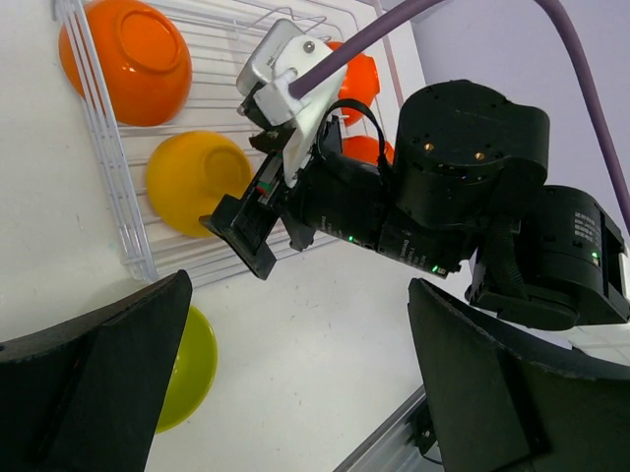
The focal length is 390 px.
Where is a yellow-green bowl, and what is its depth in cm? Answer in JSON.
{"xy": [195, 363], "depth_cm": 37.2}
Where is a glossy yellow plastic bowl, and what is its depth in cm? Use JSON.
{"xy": [195, 167], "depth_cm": 35.1}
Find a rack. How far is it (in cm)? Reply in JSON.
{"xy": [221, 29], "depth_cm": 48.1}
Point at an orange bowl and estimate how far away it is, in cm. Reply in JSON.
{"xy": [141, 46], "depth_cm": 32.9}
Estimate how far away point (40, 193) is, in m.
0.329
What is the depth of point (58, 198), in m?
0.337
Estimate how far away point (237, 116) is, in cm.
48.1
